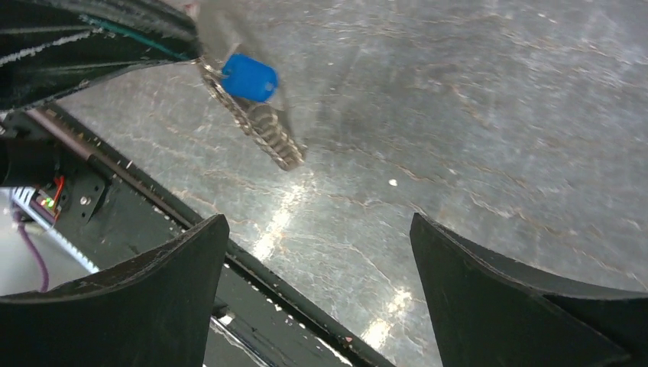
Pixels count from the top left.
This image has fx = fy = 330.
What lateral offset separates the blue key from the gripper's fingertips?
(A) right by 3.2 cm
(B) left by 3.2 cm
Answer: B
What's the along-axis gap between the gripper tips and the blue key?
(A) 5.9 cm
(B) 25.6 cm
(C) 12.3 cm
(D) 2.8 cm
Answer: A
